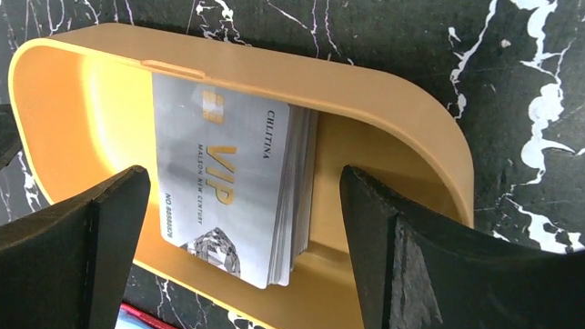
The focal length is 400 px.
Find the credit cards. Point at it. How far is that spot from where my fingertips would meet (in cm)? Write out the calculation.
Where the fingertips would meet: at (241, 174), depth ≈ 14.9 cm
Credit cards: at (217, 134), depth ≈ 13.6 cm
Ahead = object depth − fingertip depth = 13.6 − 14.9 = -1.3 cm
Right of the fingertips ≈ -0.8 cm
Down from the fingertips ≈ -1.5 cm
Distance = √(ahead² + right² + down²) = √((-1.3)² + (-0.8)² + (-1.5)²) = 2.1 cm
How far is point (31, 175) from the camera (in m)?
0.290
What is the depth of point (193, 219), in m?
0.158
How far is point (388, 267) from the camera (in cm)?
9.5
